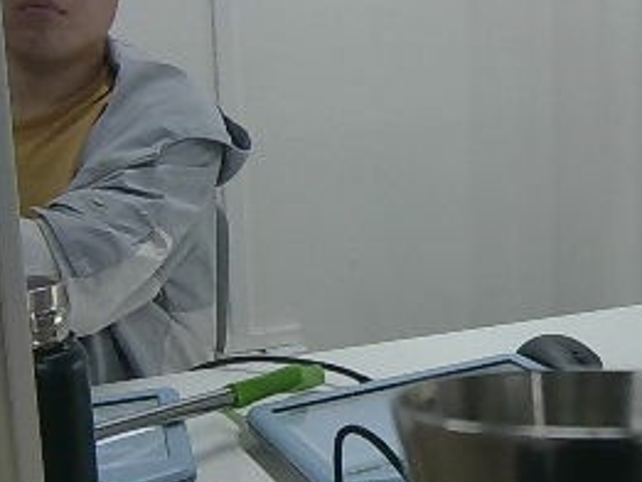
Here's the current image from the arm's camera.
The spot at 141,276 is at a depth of 124.1 centimeters.
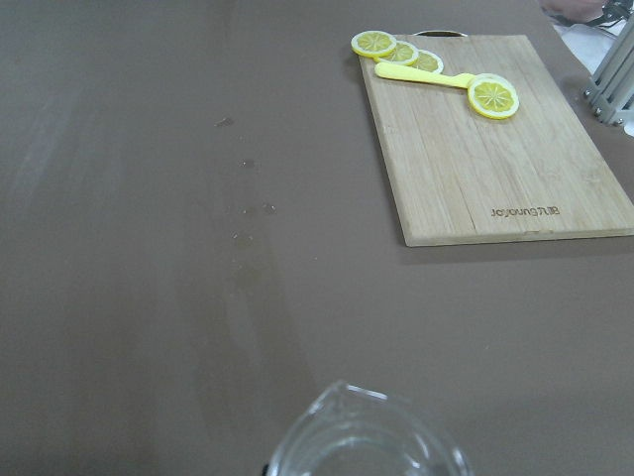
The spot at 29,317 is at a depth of 36.2 centimeters.
